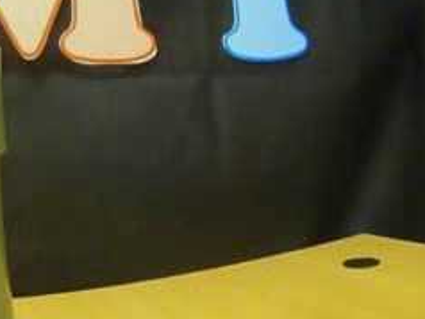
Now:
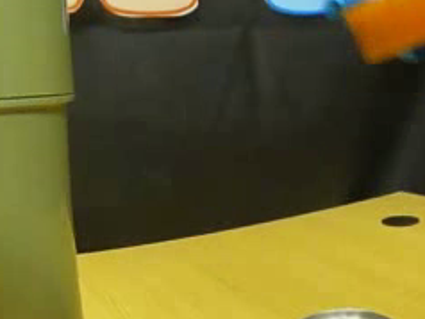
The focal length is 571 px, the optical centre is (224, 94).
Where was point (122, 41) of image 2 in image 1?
[81, 88]
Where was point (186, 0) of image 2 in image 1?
[145, 48]
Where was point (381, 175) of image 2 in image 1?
[343, 218]
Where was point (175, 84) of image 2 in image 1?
[135, 128]
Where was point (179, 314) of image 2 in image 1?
out of view
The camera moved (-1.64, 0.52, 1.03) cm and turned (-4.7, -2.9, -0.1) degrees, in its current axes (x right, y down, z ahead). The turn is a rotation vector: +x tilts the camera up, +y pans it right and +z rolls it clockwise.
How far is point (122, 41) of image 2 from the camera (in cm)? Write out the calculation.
Match in image 1: (81, 88)
Lens distortion: too large to triangulate
Depth: about 72.0 cm
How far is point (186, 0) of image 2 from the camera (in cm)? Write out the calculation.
Match in image 1: (145, 48)
Lens distortion: too large to triangulate
Depth: about 76.1 cm
